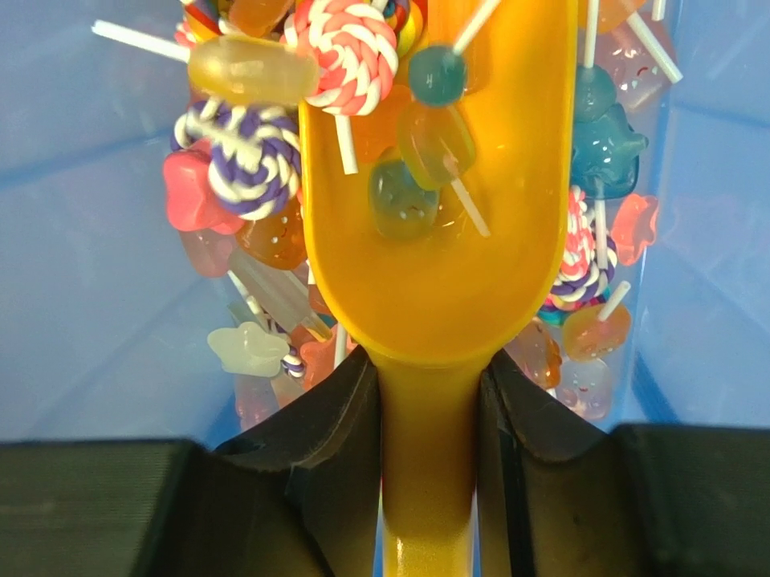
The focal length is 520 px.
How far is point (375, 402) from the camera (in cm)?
11.3
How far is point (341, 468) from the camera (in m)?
0.08
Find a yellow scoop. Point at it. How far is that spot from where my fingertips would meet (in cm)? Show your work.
Where the fingertips would meet: at (424, 346), depth: about 14.9 cm
Yellow scoop: at (435, 298), depth: about 12.1 cm
Forward = object depth - fingertip depth = 12.1 - 14.9 = -2.8 cm
Right of the fingertips: about 0.3 cm
Down from the fingertips: about -1.5 cm
Distance = sqrt(forward^2 + right^2 + down^2) = sqrt((-2.8)^2 + 0.3^2 + (-1.5)^2) = 3.2 cm
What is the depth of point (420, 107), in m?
0.12
